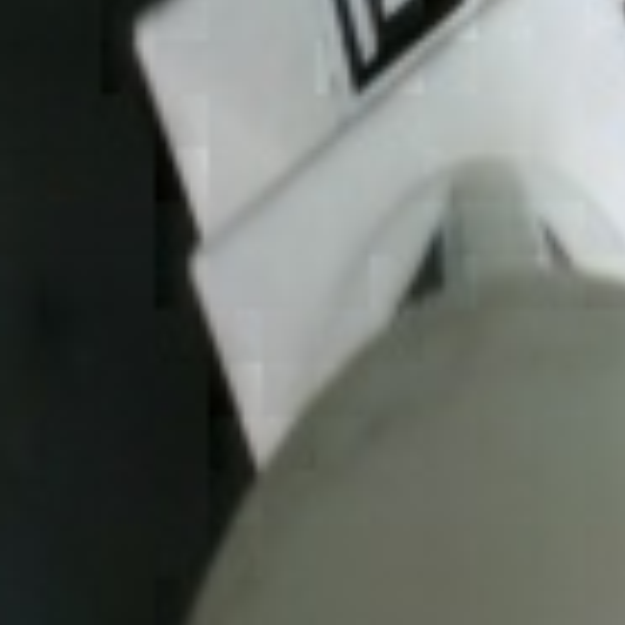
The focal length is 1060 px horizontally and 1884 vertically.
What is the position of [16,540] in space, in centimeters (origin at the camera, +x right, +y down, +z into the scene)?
(-5.4, 2.3, 21.1)

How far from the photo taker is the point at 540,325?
67 millimetres

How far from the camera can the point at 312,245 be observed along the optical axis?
0.132 m

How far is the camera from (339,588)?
64mm

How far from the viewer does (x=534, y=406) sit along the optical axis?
65mm

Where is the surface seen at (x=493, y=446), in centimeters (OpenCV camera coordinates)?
(1.1, 0.5, 6.4)

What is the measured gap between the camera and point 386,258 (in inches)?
5.14

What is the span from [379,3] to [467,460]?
11.3 centimetres

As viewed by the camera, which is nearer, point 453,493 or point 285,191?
point 453,493

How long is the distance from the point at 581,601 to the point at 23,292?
6.12 inches

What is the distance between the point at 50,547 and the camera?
21.1 centimetres

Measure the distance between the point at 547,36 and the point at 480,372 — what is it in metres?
0.066

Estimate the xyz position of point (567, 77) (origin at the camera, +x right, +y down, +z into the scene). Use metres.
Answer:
(0.031, -0.016, 0.127)

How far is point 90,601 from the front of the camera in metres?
0.212

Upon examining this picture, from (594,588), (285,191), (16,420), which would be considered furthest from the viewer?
(16,420)

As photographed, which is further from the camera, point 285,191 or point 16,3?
point 16,3

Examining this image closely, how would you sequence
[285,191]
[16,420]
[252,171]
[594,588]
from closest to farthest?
[594,588] → [285,191] → [252,171] → [16,420]

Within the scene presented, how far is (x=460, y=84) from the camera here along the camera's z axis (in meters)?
0.128

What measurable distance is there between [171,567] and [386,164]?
0.310 feet

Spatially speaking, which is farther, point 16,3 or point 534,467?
point 16,3

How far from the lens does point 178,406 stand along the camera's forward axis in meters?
0.204

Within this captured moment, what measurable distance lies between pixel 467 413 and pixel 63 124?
0.143 m
